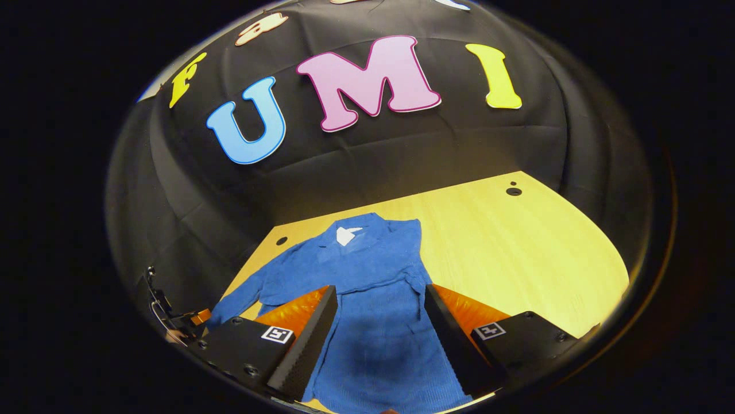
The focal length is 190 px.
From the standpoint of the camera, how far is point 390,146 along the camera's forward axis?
52.9cm

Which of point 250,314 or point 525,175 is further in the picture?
point 525,175

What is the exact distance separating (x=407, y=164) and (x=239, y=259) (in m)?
0.96

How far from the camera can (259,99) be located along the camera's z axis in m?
0.41

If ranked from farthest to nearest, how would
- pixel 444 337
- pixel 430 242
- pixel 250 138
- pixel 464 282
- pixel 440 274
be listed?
pixel 250 138
pixel 430 242
pixel 440 274
pixel 464 282
pixel 444 337

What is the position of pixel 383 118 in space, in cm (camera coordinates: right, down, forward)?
(4.1, -30.4, 47.1)

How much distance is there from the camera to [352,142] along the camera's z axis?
1.721ft

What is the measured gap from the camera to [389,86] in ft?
1.32

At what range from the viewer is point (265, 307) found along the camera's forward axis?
34.0 centimetres

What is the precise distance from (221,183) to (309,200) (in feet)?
1.41

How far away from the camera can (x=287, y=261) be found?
52.0cm

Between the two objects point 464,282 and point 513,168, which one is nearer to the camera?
point 464,282

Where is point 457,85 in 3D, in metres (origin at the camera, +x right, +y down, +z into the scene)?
(0.264, -0.425, 0.375)

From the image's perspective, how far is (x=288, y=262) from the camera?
0.52 metres

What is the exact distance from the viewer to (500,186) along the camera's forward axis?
506 millimetres

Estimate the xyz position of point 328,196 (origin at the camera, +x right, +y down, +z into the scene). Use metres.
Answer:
(-0.150, -0.063, 0.660)

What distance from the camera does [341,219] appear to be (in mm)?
610

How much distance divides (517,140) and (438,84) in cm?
36.9

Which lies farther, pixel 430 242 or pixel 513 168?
pixel 513 168

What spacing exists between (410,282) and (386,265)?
7.3 centimetres

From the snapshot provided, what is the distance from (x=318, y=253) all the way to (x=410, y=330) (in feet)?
1.18

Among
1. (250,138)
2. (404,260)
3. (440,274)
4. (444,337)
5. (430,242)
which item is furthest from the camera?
(250,138)

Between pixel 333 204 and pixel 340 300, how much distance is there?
1.437 feet
